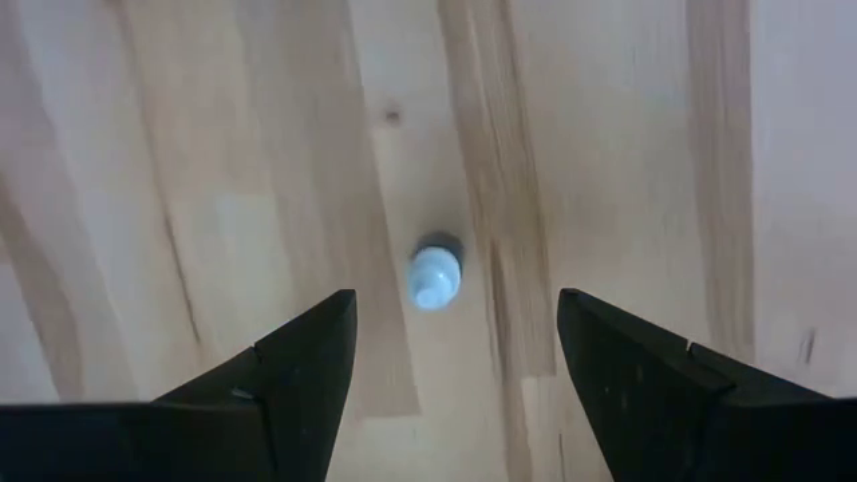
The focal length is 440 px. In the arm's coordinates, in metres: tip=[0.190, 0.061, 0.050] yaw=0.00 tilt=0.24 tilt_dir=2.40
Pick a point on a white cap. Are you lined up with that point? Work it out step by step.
White cap: pixel (435, 268)
Going straight down, the gripper lands at: (482, 257)
Error right in the image ~ -0.012 m
Error up in the image ~ 0.006 m (measured parallel to the ground, though from here the point appears below the landing spot)
Image right, in the arm's axes = (cos(yaw), sin(yaw)) = (cos(0.00), sin(0.00)) = (1.000, 0.000)
Image up, in the arm's axes = (-sin(yaw), cos(yaw)) = (0.000, 1.000)
Move = error right * image right + error up * image up = -0.012 * (1.000, 0.000) + 0.006 * (0.000, 1.000) = (-0.012, 0.006) m
New position = tip + move = (0.190, 0.061) + (-0.012, 0.006) = (0.178, 0.067) m
Distance to move = sqrt((-0.012)**2 + 0.006**2) = 0.013 m
Lined up (within 0.02 m)? 0.013 < 0.02, so yes
